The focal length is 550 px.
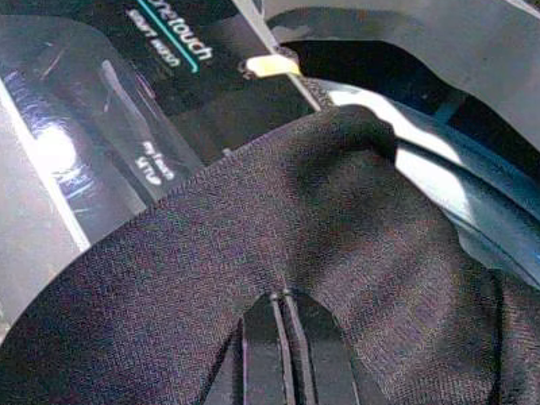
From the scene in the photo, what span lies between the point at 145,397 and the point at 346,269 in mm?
52

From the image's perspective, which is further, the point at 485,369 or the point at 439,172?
the point at 439,172

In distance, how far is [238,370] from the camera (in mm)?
84

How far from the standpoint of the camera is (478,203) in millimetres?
444

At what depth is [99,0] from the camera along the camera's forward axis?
173 mm

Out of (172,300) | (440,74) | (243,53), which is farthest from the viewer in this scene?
(440,74)

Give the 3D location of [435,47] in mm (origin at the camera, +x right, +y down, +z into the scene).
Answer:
(116, -109, 405)

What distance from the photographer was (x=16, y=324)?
11.4cm

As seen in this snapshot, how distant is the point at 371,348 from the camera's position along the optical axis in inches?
4.52

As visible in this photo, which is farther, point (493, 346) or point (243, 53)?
point (243, 53)

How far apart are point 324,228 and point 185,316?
0.039 meters

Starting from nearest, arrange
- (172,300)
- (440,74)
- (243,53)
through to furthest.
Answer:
(172,300) → (243,53) → (440,74)

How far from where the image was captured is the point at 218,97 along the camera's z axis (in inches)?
6.17

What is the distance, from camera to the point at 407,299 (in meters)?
0.125

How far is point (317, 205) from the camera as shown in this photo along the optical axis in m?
0.130

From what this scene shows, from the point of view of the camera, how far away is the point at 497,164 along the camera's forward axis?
0.432 meters

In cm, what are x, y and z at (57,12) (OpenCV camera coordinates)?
(-6.5, -5.8, 16.6)

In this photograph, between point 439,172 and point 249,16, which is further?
point 439,172

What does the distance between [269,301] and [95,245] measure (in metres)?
0.040

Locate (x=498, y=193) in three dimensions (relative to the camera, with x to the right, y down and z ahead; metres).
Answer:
(0.175, -0.006, 0.437)

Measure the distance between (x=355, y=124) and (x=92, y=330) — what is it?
0.084m

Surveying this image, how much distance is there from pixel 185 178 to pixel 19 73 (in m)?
0.059
